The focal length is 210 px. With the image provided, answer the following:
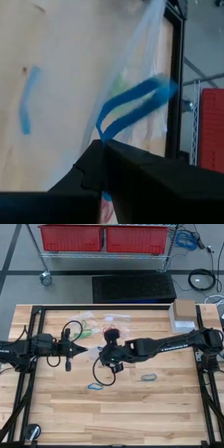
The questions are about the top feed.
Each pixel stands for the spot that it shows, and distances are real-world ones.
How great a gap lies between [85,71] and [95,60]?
30 millimetres

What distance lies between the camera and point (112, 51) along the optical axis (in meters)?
0.371

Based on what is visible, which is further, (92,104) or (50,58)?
(92,104)

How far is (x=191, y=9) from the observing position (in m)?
2.481

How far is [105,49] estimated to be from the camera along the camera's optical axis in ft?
1.179

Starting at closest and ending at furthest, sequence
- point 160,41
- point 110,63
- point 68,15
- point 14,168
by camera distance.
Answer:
point 14,168, point 68,15, point 110,63, point 160,41

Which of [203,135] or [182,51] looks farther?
[203,135]

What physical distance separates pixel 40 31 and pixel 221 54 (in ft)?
10.302

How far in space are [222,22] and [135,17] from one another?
3.223 meters

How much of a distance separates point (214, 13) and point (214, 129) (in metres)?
2.303

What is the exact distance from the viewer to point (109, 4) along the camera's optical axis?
38.1 centimetres

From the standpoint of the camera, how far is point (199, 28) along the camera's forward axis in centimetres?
257.6

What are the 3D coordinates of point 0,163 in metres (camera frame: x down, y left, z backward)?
(0.058, 0.125, -0.218)

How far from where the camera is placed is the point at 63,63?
0.966ft

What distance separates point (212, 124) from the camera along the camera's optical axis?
1294mm

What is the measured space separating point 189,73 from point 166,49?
1849 millimetres

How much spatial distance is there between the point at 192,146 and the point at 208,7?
90.42 inches

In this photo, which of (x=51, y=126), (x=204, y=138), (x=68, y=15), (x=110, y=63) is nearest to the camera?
(x=51, y=126)

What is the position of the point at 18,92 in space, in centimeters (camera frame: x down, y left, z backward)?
(-2.3, 11.5, -24.3)

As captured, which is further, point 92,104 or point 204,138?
point 204,138

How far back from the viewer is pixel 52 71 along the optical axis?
281 millimetres

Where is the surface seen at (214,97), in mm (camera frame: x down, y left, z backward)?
(-87, -607, -1348)

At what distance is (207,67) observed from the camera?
2.576 meters
